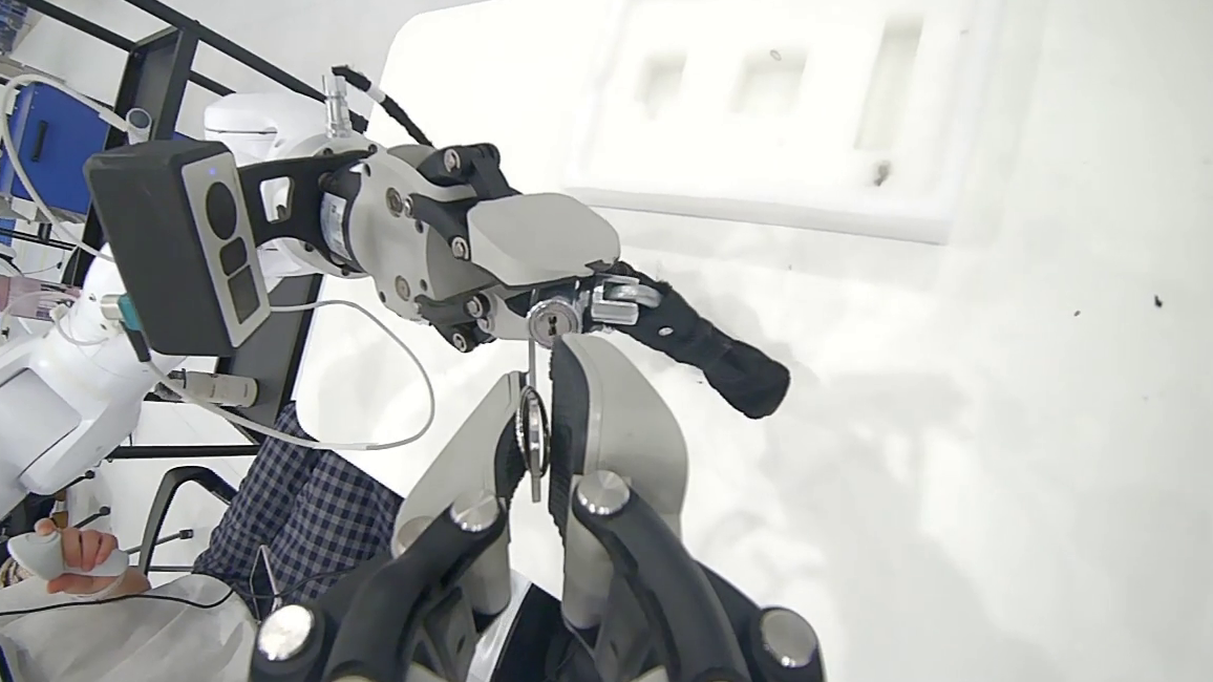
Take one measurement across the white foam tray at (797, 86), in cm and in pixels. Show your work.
True size ~ 30.6 cm
Opposite edges: (599, 47), (983, 88)
Size in pixels = sqrt((983 - 599)**2 + (88 - 47)**2) = 386 px
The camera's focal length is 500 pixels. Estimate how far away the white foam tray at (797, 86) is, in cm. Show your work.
Depth = focal length * true size / size in pixels = 500 * 30.6 / 386 = 39.6 cm
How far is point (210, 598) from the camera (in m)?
0.770
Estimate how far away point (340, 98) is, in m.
0.252
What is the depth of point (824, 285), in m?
0.373
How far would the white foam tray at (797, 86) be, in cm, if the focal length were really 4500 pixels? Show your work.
Depth = focal length * true size / size in pixels = 4500 * 30.6 / 386 = 356.7 cm
